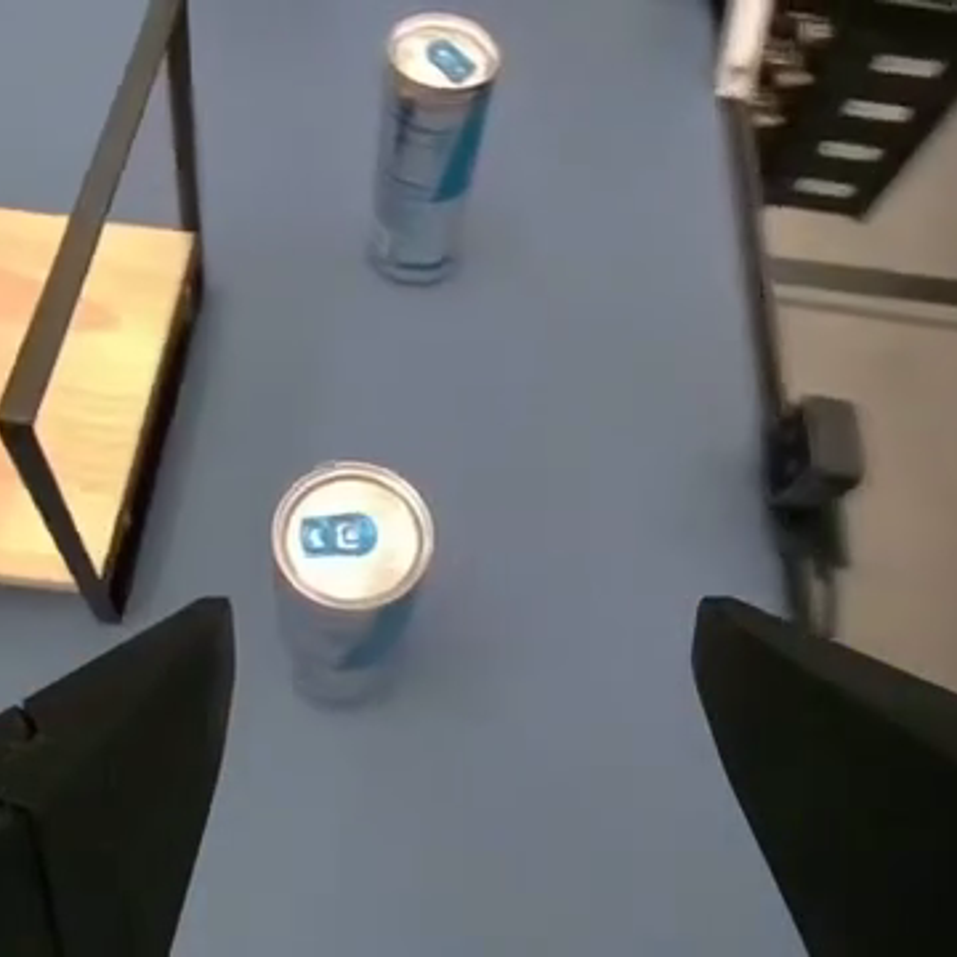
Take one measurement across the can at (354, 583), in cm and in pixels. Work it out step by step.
Real size ≈ 5.4 cm
Opposite edges: (275, 583), (421, 583)
Apparent size = 421 − 275 = 146 px
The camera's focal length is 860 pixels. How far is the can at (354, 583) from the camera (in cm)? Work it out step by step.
Depth = focal length × real size / apparent size = 860 × 5.4 / 146 = 31.8 cm
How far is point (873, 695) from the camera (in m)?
0.077
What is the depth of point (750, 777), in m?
0.093
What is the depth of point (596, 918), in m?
0.401
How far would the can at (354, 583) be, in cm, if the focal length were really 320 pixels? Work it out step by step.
Depth = focal length × real size / apparent size = 320 × 5.4 / 146 = 11.8 cm
